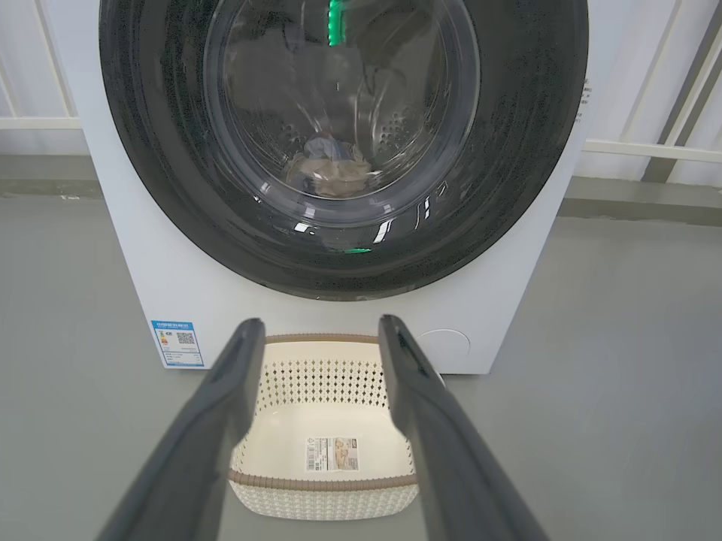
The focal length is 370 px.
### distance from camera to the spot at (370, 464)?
The camera is 515 mm from the spot at (370, 464).

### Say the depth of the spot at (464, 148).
Depth: 410 mm.

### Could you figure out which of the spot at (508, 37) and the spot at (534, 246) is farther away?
The spot at (534, 246) is further away.

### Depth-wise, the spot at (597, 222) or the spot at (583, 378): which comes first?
The nearer one is the spot at (583, 378).

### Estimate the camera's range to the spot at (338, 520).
It's 454 mm away.

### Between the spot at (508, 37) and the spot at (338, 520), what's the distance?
558 mm or so.

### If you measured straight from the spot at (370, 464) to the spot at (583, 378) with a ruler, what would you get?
425 mm

